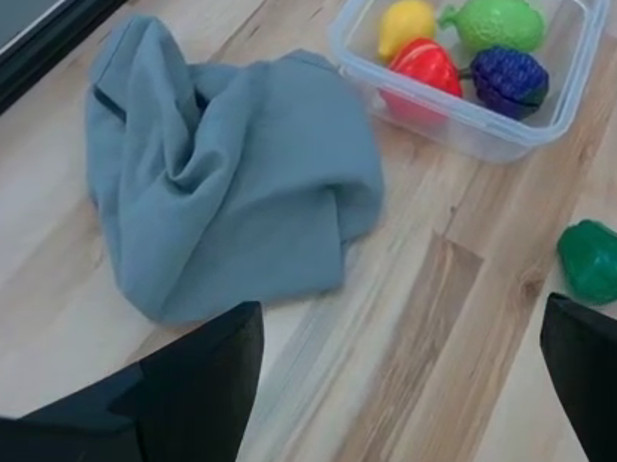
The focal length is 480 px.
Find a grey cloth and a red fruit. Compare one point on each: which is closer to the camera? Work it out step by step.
Grey cloth: at (236, 178), depth ~ 29.0 cm
Red fruit: at (421, 61), depth ~ 33.6 cm
Compare the depths: 29.0 < 33.6
Answer: grey cloth
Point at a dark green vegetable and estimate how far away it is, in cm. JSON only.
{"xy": [607, 266], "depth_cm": 30.1}
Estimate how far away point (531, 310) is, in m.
0.33
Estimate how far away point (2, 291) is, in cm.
30.0
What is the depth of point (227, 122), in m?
0.29
